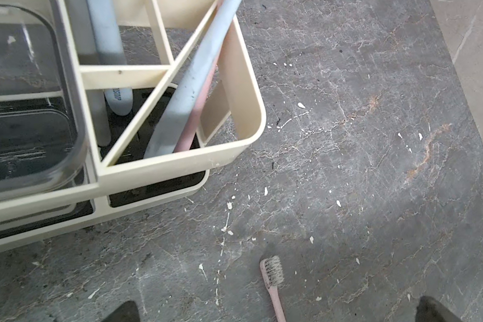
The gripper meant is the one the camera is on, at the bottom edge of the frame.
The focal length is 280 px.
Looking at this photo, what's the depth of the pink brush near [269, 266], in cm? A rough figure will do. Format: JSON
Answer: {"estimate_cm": 24}
